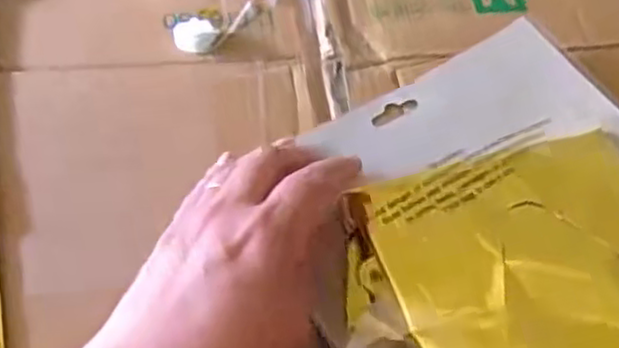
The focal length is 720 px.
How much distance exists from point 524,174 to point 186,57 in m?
0.196

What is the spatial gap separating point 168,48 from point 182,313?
19.5 centimetres

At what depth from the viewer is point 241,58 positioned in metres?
0.410

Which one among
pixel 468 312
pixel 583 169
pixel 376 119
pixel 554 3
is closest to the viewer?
pixel 468 312

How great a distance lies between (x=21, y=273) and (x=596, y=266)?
0.255m

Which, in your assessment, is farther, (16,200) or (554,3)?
(554,3)

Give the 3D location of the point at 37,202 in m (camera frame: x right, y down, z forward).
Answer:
(-0.133, 0.014, 0.355)

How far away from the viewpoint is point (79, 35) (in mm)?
412

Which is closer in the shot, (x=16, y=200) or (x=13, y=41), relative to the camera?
(x=16, y=200)

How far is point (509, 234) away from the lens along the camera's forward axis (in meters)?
0.323

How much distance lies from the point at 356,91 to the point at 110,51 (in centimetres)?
14.1

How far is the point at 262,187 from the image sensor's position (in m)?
0.302

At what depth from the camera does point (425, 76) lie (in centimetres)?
40.6

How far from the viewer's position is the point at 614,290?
298 mm

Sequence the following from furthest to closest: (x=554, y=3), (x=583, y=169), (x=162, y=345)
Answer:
(x=554, y=3) → (x=583, y=169) → (x=162, y=345)

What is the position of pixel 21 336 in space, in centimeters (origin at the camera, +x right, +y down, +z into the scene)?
(-12.6, 7.1, 31.9)

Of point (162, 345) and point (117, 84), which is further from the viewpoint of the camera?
point (117, 84)

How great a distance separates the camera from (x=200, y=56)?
1.340 ft

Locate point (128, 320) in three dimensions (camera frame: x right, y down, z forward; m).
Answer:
(-0.066, 0.054, 0.267)

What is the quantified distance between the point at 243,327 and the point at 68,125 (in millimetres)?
170

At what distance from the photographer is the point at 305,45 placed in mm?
419

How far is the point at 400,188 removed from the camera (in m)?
0.350
